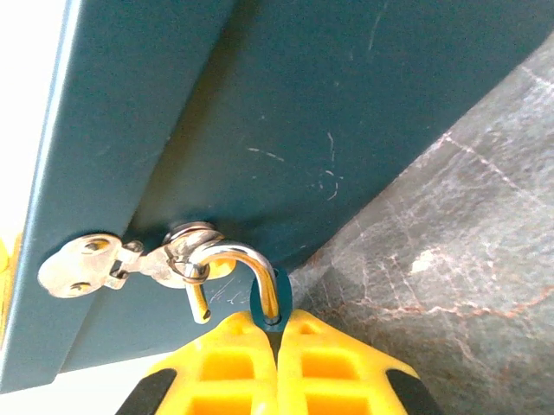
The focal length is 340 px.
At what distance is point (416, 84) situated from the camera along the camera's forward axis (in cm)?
6.4

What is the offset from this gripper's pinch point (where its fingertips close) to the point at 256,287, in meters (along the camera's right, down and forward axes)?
(-0.007, -0.013, -0.001)

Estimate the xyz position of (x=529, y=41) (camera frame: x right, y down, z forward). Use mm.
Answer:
(47, -31, 63)

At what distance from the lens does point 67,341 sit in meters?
0.091

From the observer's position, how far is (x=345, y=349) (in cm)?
7.2

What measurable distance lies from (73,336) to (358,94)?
0.308 ft

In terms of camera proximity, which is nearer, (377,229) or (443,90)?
(443,90)

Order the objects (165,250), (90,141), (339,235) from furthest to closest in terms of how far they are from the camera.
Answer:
1. (339,235)
2. (165,250)
3. (90,141)

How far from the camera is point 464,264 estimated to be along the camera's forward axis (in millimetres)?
72

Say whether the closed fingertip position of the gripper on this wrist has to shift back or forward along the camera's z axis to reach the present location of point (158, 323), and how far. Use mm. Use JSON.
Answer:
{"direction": "forward", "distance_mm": 19}

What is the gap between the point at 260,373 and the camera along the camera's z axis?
64 millimetres

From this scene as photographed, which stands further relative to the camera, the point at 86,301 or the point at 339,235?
the point at 339,235

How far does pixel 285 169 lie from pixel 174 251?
3.0 centimetres

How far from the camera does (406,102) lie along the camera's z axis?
0.219ft

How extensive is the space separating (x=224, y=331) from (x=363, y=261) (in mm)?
40

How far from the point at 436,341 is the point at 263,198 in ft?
0.164

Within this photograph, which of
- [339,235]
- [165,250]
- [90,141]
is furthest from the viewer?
[339,235]

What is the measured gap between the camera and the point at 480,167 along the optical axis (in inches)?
2.80

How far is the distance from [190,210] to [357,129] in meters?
0.039

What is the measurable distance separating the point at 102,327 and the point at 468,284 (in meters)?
0.100

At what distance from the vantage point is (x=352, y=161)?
0.076 metres

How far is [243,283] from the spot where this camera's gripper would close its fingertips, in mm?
22

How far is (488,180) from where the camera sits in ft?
0.229

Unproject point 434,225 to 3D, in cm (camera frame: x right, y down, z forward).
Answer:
(3.5, 0.5, 7.8)

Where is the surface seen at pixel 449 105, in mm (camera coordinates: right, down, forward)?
(36, -21, 71)

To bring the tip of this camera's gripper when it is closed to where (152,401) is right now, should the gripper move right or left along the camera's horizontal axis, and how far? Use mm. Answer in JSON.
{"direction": "left", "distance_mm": 21}

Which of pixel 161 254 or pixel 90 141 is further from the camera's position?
pixel 161 254
